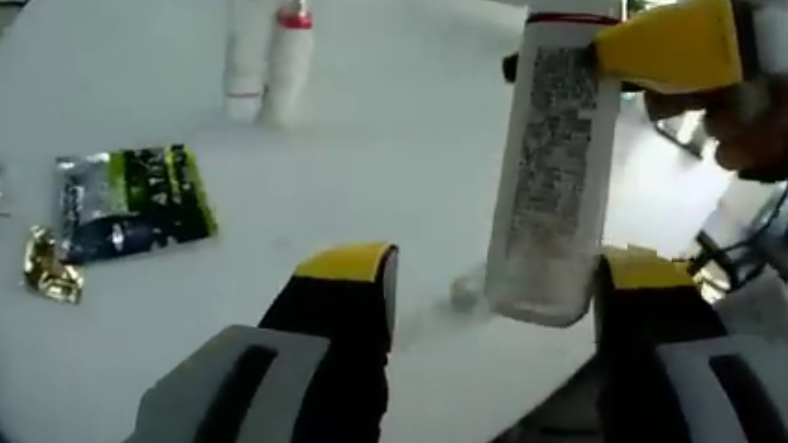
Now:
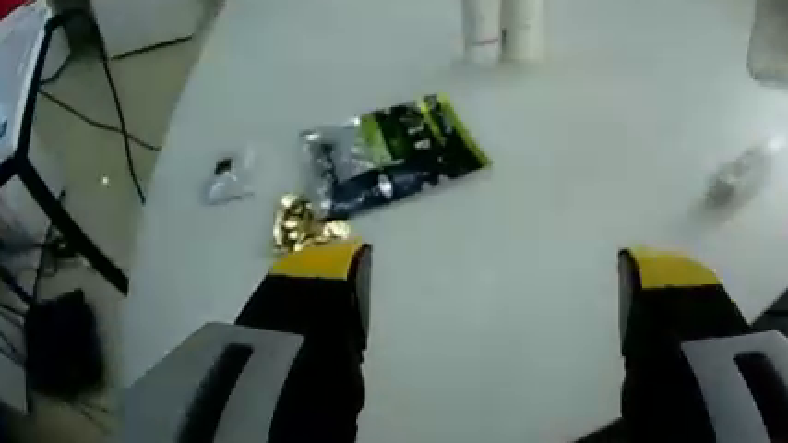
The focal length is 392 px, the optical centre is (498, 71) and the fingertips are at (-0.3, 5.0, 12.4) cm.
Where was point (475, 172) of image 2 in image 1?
[201, 240]
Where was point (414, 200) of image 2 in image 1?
[142, 258]
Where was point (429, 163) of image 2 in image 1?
[162, 220]
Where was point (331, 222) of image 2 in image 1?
[69, 265]
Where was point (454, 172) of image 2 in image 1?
[183, 236]
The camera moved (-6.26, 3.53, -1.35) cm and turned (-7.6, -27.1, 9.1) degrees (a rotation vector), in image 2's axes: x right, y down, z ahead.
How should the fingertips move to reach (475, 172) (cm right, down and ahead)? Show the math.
Match in image 1: (201, 240)
Lens distortion: too large to triangulate
Depth ≈ 32.8 cm
Right of the camera ≈ -2.0 cm
Down from the camera ≈ 8.7 cm
Offset = (right, down, depth) − fingertips = (-2.0, 8.7, 32.8) − (-0.3, 5.0, 12.4) = (-1.7, 3.7, 20.4) cm
Would the fingertips close on that exact spot? no
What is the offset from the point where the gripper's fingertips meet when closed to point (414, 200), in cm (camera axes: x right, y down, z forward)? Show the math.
Match in image 1: (142, 258)
Lens distortion: too large to triangulate
Depth ≈ 29.8 cm
Right of the camera ≈ -6.8 cm
Down from the camera ≈ 10.3 cm
Offset = (right, down, depth) − fingertips = (-6.8, 10.3, 29.8) − (-0.3, 5.0, 12.4) = (-6.5, 5.3, 17.4) cm
Would the fingertips close on that exact spot? no
